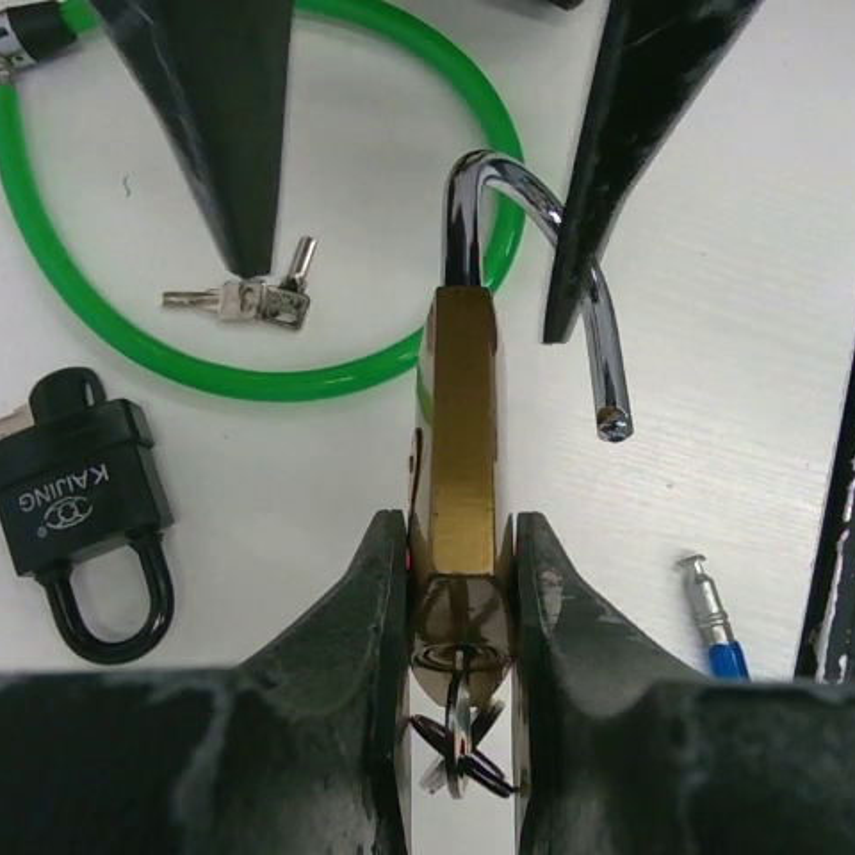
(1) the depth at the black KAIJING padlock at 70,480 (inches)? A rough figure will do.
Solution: 10 inches
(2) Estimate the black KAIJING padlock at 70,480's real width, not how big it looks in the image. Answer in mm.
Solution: 55 millimeters
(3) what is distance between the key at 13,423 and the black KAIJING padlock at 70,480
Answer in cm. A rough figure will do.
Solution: 5 centimeters
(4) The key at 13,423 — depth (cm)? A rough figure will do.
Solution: 30 centimeters
